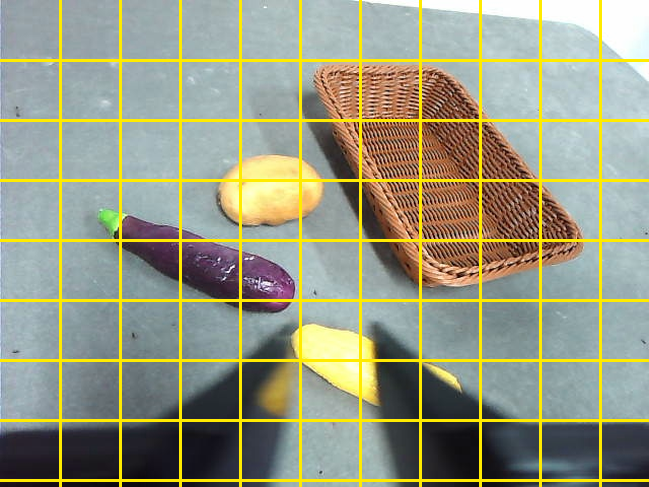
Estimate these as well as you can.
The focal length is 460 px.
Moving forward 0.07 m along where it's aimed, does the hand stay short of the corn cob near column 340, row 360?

Yes

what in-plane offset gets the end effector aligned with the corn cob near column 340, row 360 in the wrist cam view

0.006 m right, then 0.121 m down

